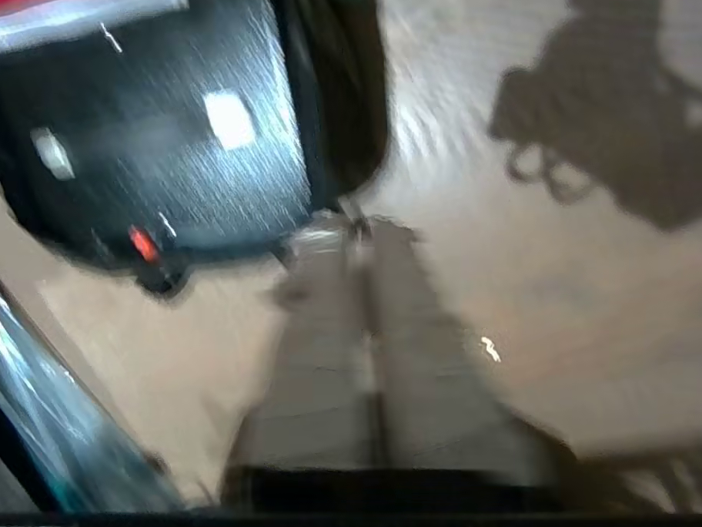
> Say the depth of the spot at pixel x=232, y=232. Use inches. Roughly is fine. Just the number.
15
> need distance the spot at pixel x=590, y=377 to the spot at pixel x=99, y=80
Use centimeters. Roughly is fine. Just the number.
54
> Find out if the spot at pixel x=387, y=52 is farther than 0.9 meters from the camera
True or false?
False
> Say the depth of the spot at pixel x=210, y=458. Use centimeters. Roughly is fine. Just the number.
72
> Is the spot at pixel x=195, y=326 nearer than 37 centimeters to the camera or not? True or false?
False
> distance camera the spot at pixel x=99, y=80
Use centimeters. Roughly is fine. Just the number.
35
